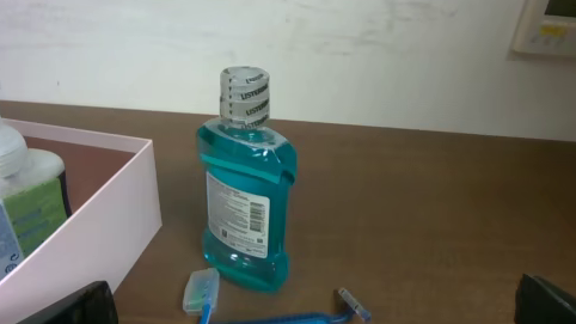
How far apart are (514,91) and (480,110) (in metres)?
0.057

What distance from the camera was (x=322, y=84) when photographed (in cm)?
60.3

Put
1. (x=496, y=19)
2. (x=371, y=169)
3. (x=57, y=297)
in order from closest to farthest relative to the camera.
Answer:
1. (x=57, y=297)
2. (x=371, y=169)
3. (x=496, y=19)

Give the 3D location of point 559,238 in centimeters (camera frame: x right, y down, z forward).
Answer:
(29.6, 8.3, 40.9)

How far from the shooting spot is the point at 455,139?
618 millimetres

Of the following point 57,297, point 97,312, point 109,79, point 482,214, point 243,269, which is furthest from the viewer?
point 109,79

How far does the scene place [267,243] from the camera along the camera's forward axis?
0.288m

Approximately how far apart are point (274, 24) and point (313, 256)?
0.351m

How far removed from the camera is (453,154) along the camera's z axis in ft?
1.866

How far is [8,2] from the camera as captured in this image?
0.549 metres

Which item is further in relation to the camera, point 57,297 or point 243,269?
point 243,269

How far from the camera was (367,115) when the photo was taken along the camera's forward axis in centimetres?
62.7

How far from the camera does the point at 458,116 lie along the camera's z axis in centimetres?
62.6

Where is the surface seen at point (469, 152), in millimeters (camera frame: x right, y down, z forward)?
(277, -15, 582)

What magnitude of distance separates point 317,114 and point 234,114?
39.3 cm

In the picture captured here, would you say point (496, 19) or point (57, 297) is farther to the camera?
point (496, 19)

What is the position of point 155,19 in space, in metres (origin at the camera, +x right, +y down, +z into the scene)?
(-0.188, -0.203, 0.557)

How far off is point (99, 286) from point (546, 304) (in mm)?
100

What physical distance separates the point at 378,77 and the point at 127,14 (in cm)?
37.8

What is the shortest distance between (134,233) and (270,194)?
13.8cm

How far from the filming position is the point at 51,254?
8.87 inches

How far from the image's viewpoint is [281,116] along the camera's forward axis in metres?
0.630
